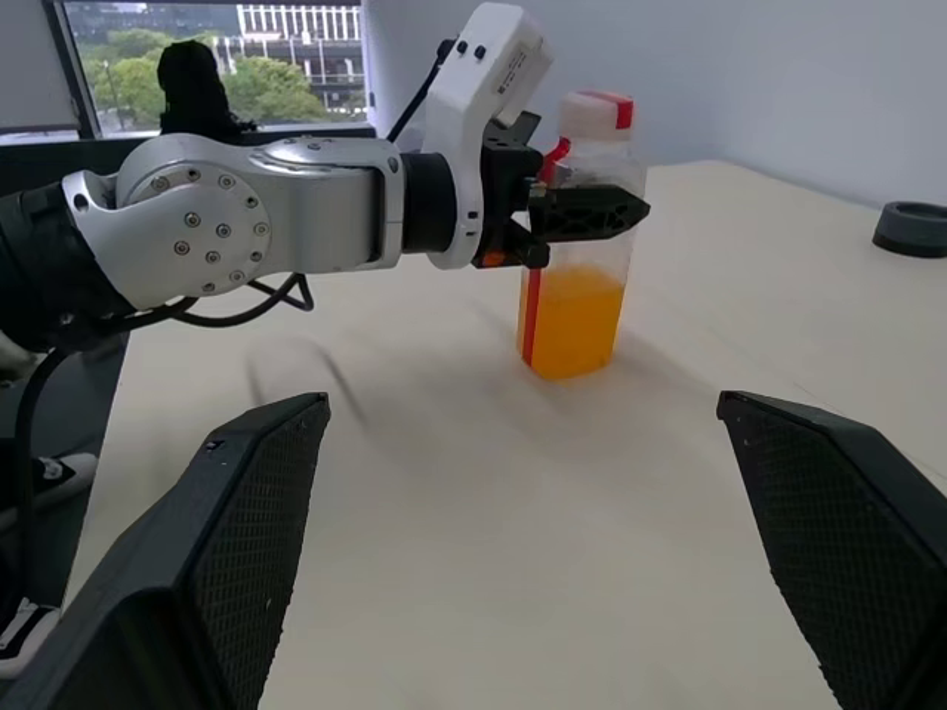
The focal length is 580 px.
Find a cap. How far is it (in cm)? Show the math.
Pixel: (589, 114)
Opposite edges: (560, 115), (632, 115)
Size in the image = 632 - 560 = 72 px
Physical size ≈ 3.7 cm
Depth = focal length · physical size / size in the image = 580 · 3.7 / 72 = 29.8 cm
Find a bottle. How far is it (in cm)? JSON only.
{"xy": [570, 299], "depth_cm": 34.2}
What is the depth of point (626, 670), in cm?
20.0
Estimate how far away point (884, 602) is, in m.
0.064
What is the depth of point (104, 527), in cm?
25.1
